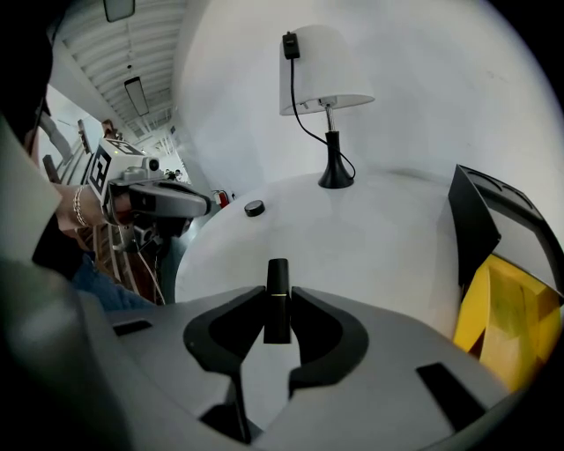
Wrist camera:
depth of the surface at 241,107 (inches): 24.8
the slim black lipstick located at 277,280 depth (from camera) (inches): 4.6
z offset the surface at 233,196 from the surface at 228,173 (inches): 10.6
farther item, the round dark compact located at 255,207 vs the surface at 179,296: round dark compact located at 255,207
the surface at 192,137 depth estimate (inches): 63.6
